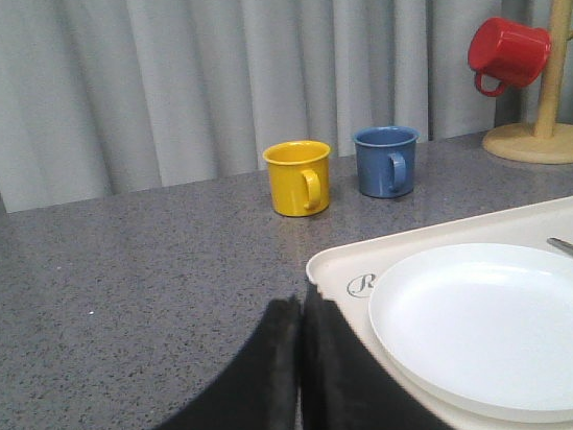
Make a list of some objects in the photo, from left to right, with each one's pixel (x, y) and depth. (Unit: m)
1. yellow mug: [297, 170], 0.556 m
2. blue mug: [385, 157], 0.587 m
3. red mug: [514, 53], 0.628 m

